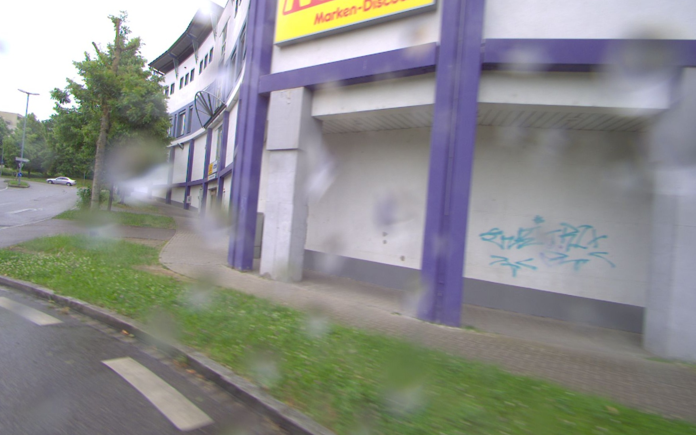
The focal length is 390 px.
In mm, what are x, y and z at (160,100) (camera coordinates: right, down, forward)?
(-5133, -3064, 10599)

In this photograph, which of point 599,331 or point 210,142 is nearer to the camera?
point 599,331

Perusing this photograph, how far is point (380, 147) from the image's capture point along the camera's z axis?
9.74m

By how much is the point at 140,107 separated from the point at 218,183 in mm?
19326

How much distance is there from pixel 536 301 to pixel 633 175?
3.15 meters

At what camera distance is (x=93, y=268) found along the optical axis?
662cm

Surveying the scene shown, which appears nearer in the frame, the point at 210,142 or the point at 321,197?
the point at 321,197

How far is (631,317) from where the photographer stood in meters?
8.01

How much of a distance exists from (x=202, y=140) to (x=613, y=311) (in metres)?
37.4

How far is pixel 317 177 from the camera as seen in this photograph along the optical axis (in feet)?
35.3

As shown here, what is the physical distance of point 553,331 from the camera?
23.1 feet

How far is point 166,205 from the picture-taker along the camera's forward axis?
45.2 metres

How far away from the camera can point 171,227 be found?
23.0 meters

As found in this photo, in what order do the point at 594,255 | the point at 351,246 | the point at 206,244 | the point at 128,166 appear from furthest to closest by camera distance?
the point at 128,166 → the point at 206,244 → the point at 351,246 → the point at 594,255

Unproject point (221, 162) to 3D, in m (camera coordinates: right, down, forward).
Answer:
(-9.47, -3.93, 28.97)

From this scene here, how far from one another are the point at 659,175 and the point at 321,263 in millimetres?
7277

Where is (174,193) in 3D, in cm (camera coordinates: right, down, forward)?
(-2052, -277, 4568)

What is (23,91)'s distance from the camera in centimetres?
4307

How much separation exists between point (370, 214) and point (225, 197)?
67.4 feet

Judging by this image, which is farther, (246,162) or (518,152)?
(246,162)

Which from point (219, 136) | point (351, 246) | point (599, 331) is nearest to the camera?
point (599, 331)

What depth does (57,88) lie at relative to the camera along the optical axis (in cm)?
1069

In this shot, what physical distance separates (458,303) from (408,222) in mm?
3049
